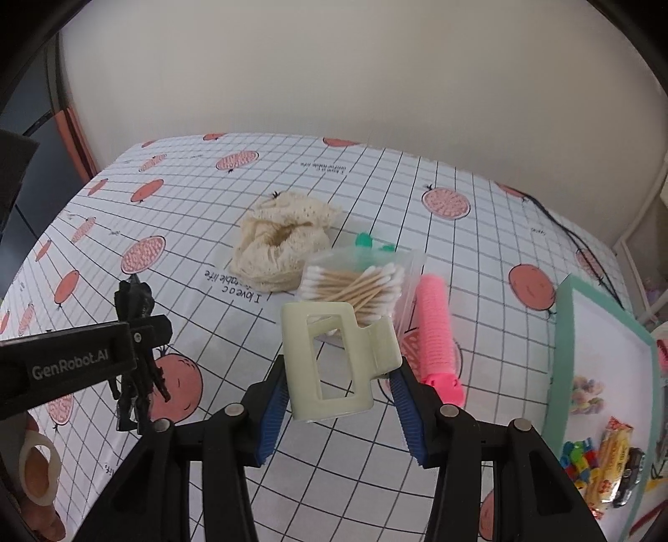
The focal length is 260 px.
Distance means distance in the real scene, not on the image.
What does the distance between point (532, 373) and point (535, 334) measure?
0.04 meters

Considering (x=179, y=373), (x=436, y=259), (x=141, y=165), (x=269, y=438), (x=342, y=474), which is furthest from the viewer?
(x=141, y=165)

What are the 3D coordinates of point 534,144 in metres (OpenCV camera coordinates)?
(0.345, -0.262, 0.295)

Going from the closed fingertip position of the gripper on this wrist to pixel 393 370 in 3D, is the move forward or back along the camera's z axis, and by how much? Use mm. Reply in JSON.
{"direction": "back", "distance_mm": 27}

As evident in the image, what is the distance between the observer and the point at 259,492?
12.6 cm

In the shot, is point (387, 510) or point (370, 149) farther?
point (370, 149)

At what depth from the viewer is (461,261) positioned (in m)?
0.23

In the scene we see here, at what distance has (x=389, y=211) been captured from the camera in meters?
0.27

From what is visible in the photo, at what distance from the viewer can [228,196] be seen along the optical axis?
0.29 metres

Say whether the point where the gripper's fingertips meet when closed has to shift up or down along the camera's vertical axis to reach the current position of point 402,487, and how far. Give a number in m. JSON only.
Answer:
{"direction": "down", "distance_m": 0.091}

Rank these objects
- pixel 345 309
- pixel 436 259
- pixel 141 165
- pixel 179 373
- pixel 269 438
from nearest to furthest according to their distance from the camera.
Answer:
pixel 269 438, pixel 345 309, pixel 179 373, pixel 436 259, pixel 141 165

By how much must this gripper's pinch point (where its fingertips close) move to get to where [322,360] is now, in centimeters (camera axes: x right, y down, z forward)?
(-1.2, 1.2, 5.1)

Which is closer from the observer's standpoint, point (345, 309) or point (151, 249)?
point (345, 309)

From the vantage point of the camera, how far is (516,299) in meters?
0.21

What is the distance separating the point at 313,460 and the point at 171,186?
420mm

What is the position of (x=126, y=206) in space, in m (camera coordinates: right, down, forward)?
(-0.360, -0.149, 0.308)

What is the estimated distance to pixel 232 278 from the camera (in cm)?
22.0

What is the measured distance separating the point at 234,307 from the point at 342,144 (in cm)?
31.8

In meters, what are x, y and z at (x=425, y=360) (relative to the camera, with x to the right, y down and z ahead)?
(0.057, 0.044, 0.157)

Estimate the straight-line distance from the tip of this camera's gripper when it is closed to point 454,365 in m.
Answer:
0.08

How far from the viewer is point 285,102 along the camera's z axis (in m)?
0.42

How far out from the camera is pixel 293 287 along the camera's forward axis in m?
0.21

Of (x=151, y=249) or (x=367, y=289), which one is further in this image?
(x=151, y=249)

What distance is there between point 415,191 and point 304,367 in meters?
0.28

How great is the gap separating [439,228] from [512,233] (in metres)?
0.11

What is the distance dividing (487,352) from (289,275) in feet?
0.56

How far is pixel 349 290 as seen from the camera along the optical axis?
172 mm
